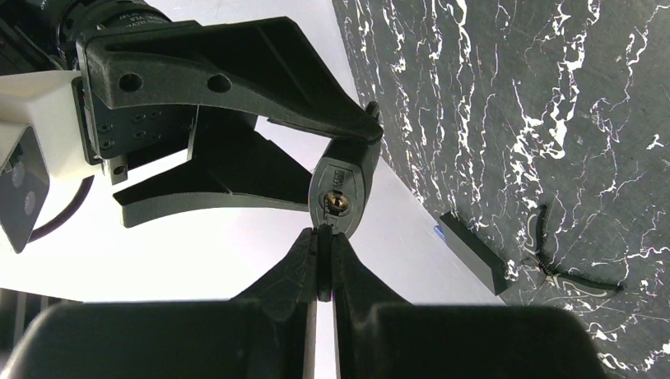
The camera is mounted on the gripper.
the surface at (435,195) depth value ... 77.3 cm
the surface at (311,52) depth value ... 18.1 cm
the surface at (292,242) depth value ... 95.4 cm
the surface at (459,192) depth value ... 64.0 cm
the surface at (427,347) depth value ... 3.1 cm
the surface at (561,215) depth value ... 40.2 cm
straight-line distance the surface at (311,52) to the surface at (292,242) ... 80.7 cm
